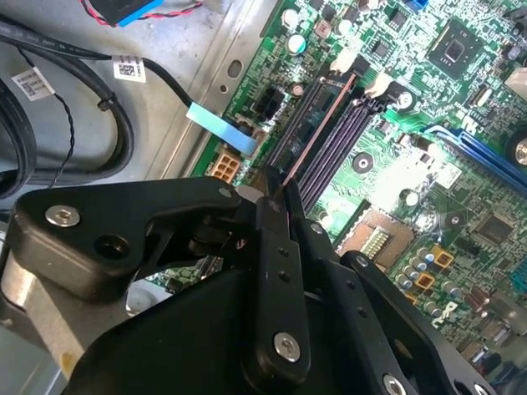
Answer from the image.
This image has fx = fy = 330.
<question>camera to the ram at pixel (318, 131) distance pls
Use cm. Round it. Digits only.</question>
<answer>17</answer>
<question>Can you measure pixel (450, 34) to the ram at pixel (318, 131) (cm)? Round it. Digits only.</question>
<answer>8</answer>
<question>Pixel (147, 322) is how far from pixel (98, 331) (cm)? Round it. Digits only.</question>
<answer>1</answer>
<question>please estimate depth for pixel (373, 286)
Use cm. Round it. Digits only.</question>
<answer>10</answer>
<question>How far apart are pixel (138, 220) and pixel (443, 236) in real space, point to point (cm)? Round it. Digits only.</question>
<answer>20</answer>
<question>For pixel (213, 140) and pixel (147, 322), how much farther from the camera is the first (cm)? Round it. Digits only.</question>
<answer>11</answer>
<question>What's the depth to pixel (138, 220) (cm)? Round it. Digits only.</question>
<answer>8</answer>
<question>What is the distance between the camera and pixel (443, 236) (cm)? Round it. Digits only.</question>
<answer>21</answer>
